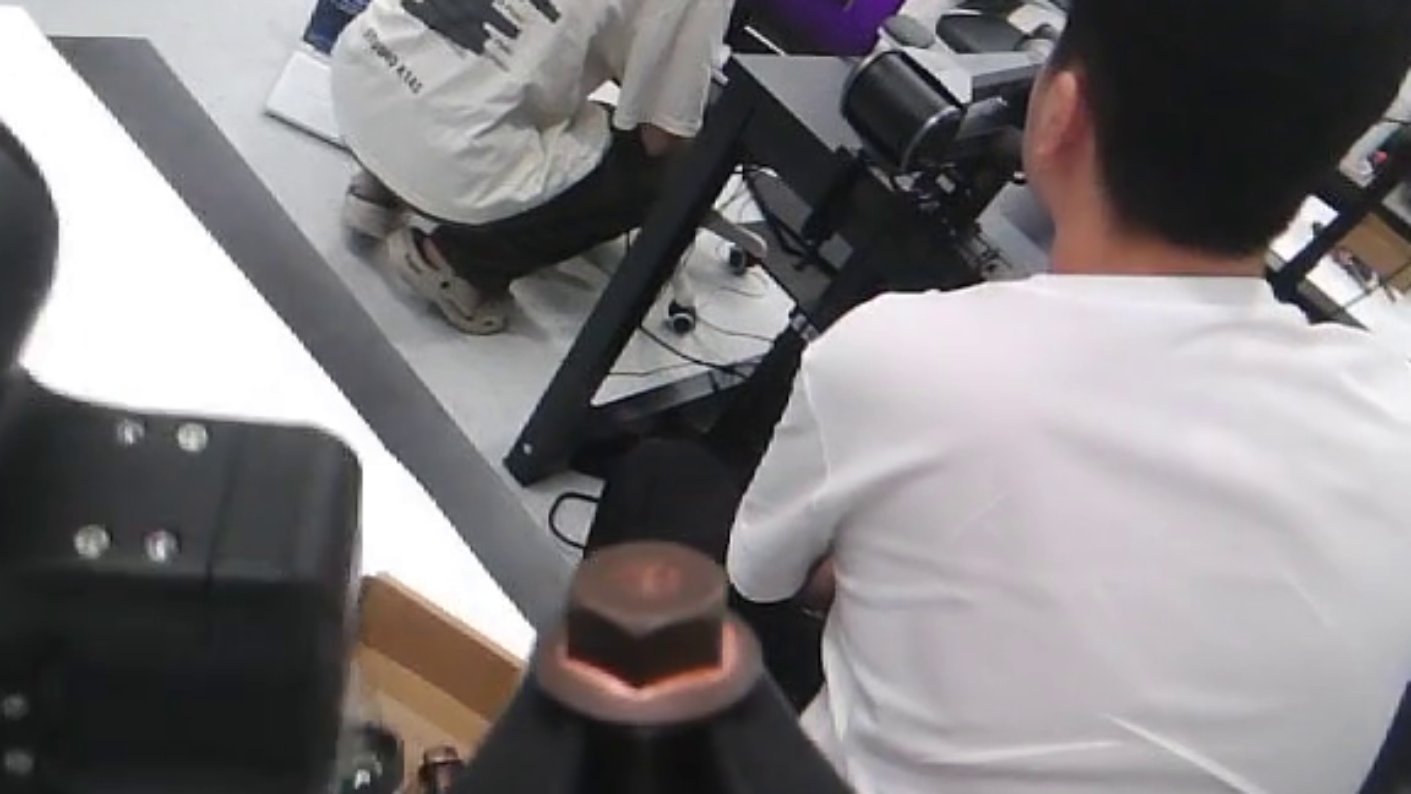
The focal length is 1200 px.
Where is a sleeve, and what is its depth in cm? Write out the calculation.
Location: (667, 79)
Edges: (653, 125), (687, 2)
Size in the image = sqrt((687 - 653)^2 + (125 - 2)^2) = 128 px
Physical size ≈ 18.2 cm
Distance from the camera = focal length * physical size / size in the image = 1200 * 18.2 / 128 = 170.6 cm
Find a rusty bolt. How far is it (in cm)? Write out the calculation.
Location: (650, 601)
Edges: (567, 616), (726, 616)
Size in the image = 726 - 567 = 159 px
Physical size ≈ 1.3 cm
Distance from the camera = focal length * physical size / size in the image = 1200 * 1.3 / 159 = 9.8 cm
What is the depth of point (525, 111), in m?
1.694
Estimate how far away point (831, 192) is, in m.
1.339
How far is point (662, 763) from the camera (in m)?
0.097
